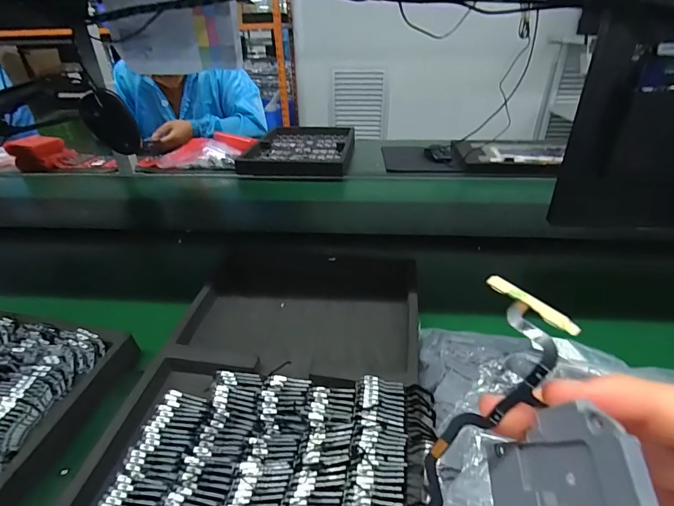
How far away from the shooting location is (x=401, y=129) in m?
2.771

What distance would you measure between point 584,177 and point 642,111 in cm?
11.0

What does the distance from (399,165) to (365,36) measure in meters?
1.944

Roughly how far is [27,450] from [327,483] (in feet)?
0.935

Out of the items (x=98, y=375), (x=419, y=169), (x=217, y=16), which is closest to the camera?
(x=98, y=375)

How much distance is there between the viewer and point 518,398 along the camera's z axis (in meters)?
0.101

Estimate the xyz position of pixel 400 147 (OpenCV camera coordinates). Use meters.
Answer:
(0.203, -0.334, 1.188)

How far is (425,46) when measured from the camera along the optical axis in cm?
249.8

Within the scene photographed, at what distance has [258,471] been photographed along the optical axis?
323mm

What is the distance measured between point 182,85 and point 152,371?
1214mm

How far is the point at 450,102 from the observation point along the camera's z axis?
8.589ft

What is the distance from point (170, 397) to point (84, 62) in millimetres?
885

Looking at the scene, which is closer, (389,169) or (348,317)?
(348,317)

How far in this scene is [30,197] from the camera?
3.385ft

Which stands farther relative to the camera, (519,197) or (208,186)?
(208,186)

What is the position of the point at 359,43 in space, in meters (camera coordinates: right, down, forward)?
(0.155, -1.458, 2.588)

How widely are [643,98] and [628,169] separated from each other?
0.338 feet

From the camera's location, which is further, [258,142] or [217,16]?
[258,142]

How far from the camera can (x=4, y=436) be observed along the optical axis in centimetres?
36.3

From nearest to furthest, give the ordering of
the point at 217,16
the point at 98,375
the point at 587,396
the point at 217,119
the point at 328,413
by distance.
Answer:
the point at 587,396 → the point at 328,413 → the point at 98,375 → the point at 217,16 → the point at 217,119

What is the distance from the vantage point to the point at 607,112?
548 mm

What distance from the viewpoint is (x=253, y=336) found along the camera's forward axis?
0.485 metres

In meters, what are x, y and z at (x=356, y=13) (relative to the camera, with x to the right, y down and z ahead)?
(0.129, -1.595, 2.477)
